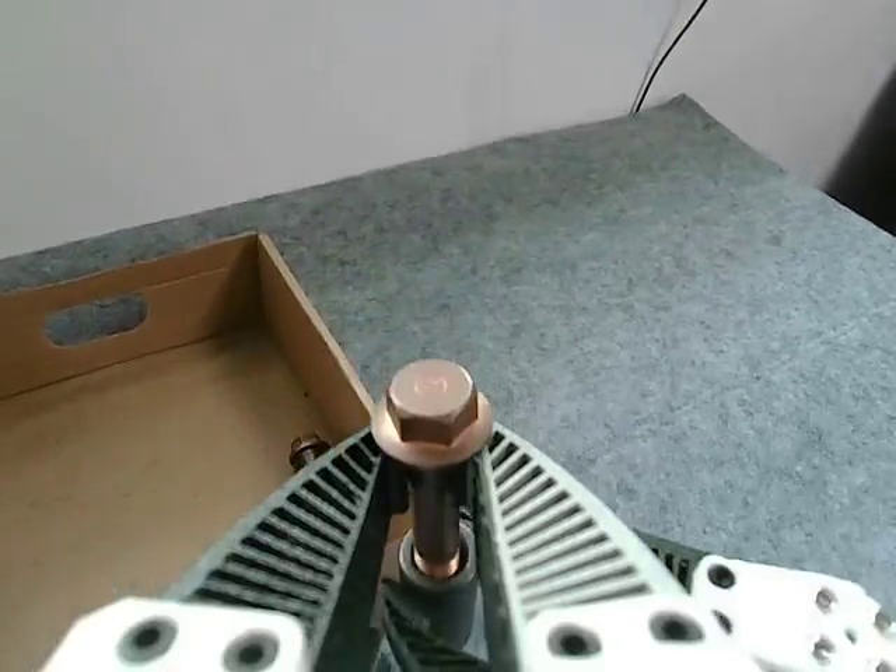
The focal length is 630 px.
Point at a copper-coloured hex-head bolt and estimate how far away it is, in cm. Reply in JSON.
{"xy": [434, 420], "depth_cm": 10.6}
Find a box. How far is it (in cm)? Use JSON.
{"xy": [147, 433], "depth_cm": 31.4}
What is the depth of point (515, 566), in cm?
8.4
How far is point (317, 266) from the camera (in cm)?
41.9
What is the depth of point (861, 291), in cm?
51.0
